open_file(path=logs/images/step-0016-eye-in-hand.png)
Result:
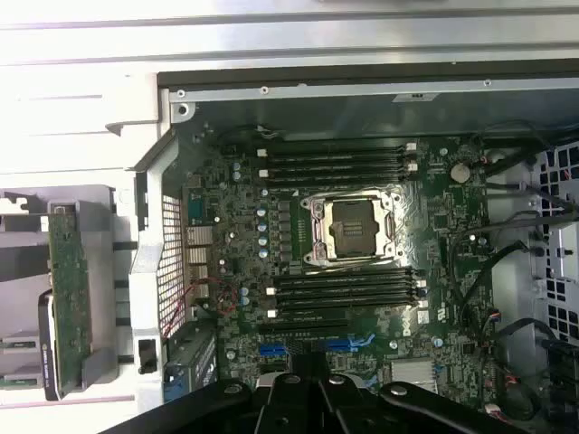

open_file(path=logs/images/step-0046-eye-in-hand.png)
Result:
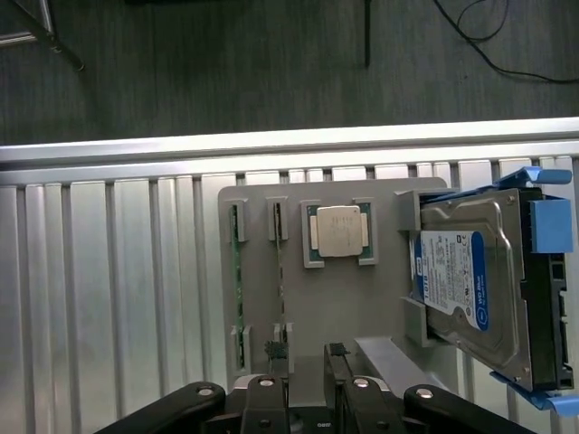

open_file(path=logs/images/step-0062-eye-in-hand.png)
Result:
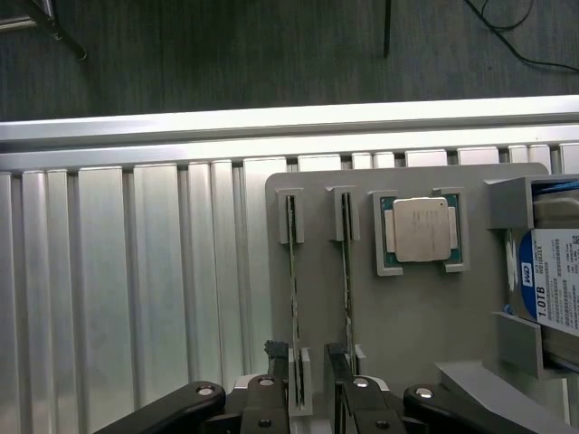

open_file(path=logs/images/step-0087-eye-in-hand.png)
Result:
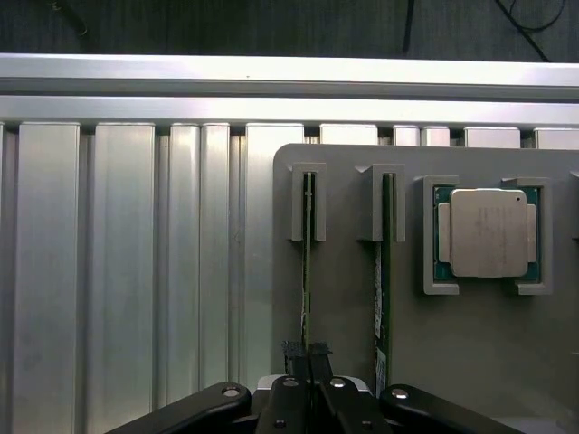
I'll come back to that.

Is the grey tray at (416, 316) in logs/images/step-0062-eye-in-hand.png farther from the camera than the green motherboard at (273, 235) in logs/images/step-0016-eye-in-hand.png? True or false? false
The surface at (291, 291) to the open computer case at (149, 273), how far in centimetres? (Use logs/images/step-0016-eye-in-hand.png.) 18 cm
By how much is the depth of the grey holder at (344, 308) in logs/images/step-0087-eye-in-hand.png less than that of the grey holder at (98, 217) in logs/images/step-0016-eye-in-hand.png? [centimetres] 18 cm
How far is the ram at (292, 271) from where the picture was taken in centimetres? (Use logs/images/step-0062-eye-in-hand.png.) 24 cm
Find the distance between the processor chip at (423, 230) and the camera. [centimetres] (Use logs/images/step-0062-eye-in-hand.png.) 24 cm
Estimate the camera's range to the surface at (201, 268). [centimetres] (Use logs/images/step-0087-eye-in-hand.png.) 19 cm
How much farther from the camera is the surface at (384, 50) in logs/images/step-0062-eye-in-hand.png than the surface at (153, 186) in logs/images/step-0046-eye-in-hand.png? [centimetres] 81 cm
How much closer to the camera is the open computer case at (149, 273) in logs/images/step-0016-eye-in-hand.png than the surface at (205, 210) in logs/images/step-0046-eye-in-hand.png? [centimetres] 12 cm
